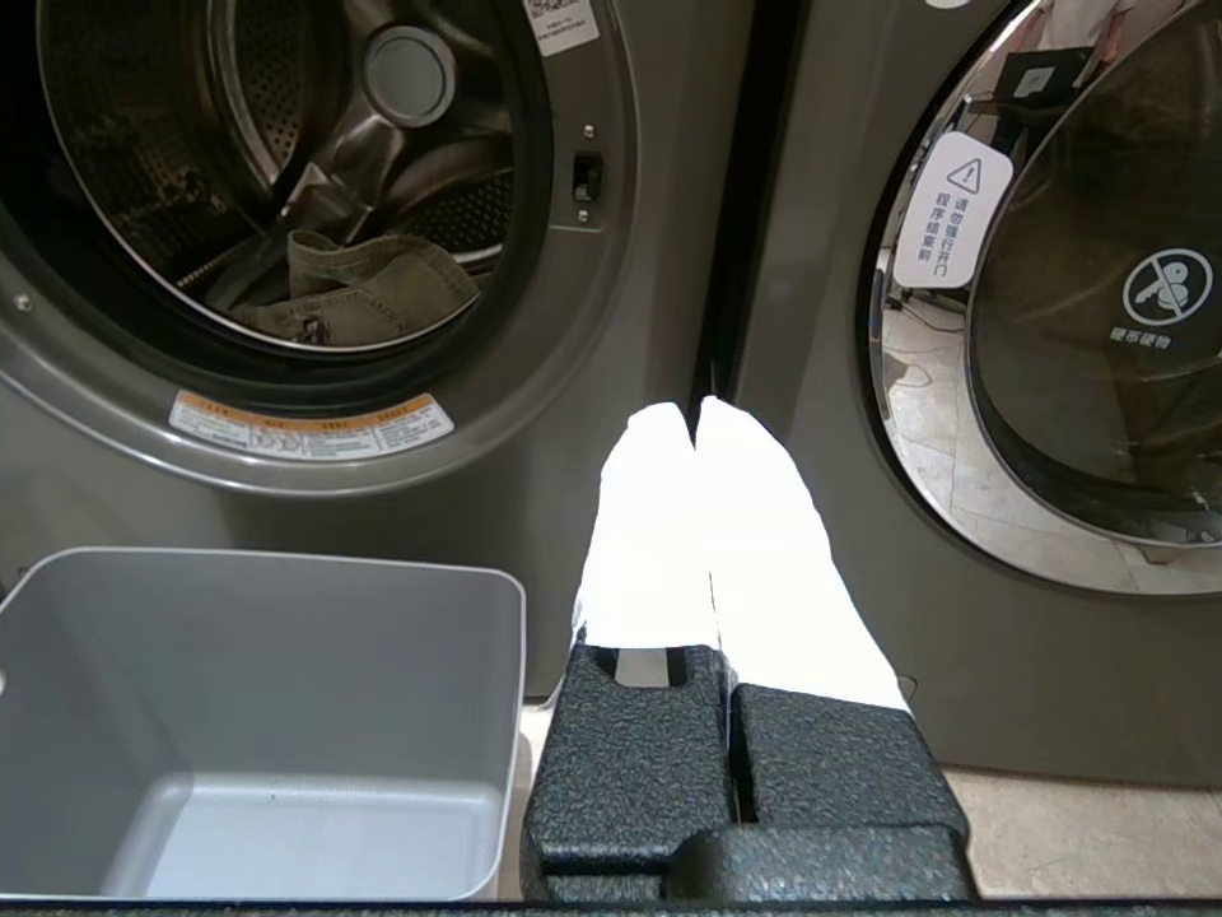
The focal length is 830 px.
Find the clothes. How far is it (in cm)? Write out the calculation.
Pixel: (362, 291)
Edges: (354, 346), (358, 244)
Apparent size = sqrt((358 - 354)^2 + (346 - 244)^2) = 102 px
Physical size ≈ 9.9 cm
Depth = focal length * physical size / apparent size = 830 * 9.9 / 102 = 80.6 cm
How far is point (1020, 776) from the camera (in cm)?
91.0
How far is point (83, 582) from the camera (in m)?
0.649
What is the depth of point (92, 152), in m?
0.725
